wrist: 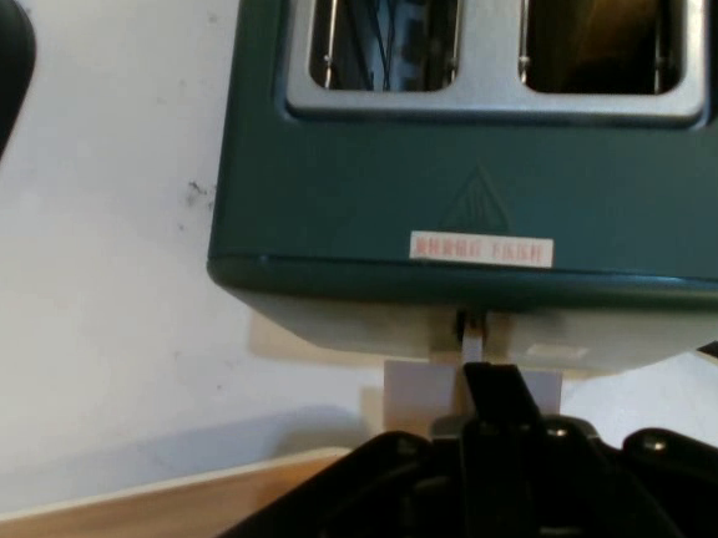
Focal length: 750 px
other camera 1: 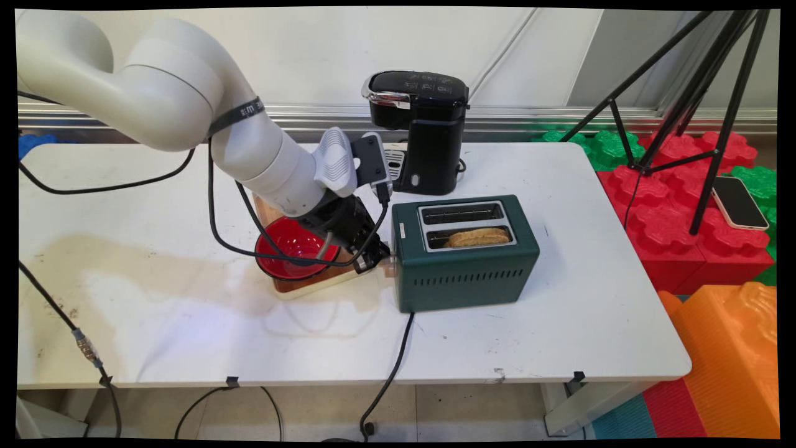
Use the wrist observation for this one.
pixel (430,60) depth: 0.329 metres
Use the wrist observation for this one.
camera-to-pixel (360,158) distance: 0.172 metres
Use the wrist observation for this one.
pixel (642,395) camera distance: 0.302 metres
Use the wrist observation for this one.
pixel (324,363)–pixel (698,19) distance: 0.202 metres
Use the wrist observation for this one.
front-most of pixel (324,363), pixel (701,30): pixel (701,30)
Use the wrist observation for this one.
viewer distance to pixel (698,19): 0.167 metres
